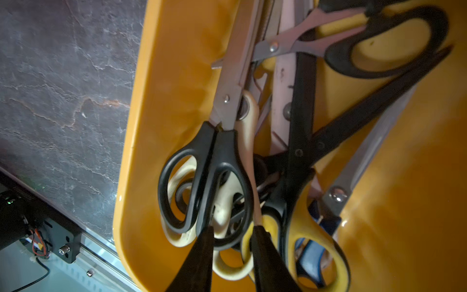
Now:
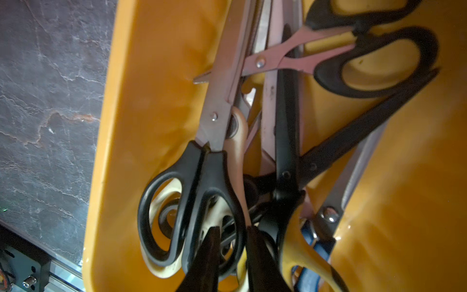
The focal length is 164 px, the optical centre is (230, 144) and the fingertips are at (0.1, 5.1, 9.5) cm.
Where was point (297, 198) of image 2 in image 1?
[306, 176]
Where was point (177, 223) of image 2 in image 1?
[191, 193]
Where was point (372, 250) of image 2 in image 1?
[378, 230]
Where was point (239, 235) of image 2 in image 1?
[247, 212]
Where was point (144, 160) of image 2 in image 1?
[164, 135]
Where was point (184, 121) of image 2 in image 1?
[199, 103]
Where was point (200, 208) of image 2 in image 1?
[212, 180]
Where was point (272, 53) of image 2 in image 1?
[284, 37]
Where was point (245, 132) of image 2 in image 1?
[256, 114]
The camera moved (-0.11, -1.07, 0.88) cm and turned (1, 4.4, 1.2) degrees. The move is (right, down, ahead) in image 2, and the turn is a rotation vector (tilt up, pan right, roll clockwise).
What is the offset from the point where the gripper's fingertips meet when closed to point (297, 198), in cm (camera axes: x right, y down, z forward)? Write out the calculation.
In image 1: (306, 176)
Lens distortion: small
With the camera's turn undone = (306, 176) rotated by (-1, -4.4, -1.2) degrees = (292, 176)
Disparity in y = 176 - 198 = -22 px
Pixels from centre = 176 - 144 = 32 px
Depth = (focal length * move down - pixels from centre * move ahead) / disparity = (164 * (-1.07) - 32 * 0.88) / (-22) = (-175.48 - 28.16) / (-22) = -203.64 / (-22) = 9.3 cm
Right of the camera ~ 3.7 cm
Down from the camera ~ 2.8 cm
Offset = (right, down, depth) - fingertips = (3.7, 2.8, 9.3) - (0.1, 5.1, 9.5) = (3.6, -2.3, -0.2) cm
Between the fingers? no
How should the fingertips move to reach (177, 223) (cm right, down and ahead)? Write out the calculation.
In image 1: (191, 193)
Lens distortion: small
With the camera's turn undone = (191, 193) rotated by (-1, -4.4, -1.2) degrees = (178, 198)
Disparity in y = 198 - 223 = -25 px
Pixels from centre = 198 - 144 = 54 px
Depth = (focal length * move down - pixels from centre * move ahead) / disparity = (164 * (-1.07) - 54 * 0.88) / (-25) = (-175.48 - 47.52) / (-25) = -223 / (-25) = 8.9 cm
Right of the camera ~ -2.9 cm
Down from the camera ~ 4.0 cm
Offset = (right, down, depth) - fingertips = (-2.9, 4.0, 8.9) - (0.1, 5.1, 9.5) = (-3.0, -1.1, -0.6) cm
Between the fingers? maybe
